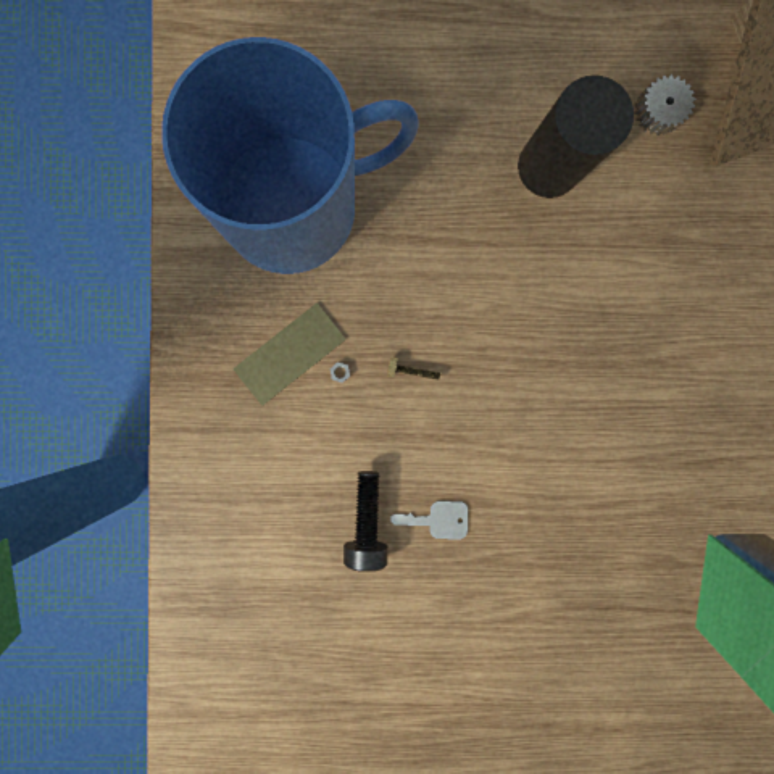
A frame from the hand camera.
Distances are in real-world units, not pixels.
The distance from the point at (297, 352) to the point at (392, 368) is 68 millimetres.
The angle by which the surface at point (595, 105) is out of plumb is 90°.
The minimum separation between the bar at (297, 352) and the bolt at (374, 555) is 78 millimetres.
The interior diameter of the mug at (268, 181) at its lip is 91 millimetres.
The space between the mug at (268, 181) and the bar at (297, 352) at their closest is 24 millimetres.
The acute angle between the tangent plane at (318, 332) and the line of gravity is 90°.
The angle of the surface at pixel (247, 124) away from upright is 0°.
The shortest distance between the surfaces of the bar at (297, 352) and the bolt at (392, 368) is 34 millimetres.
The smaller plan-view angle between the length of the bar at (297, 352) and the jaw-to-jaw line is 38°.
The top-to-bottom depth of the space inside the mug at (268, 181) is 113 millimetres.
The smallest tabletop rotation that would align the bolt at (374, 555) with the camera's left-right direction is 88°.
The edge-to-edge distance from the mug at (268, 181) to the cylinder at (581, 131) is 77 millimetres.
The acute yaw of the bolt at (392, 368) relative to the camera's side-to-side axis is 11°.
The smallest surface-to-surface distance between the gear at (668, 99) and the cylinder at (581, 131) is 47 millimetres.
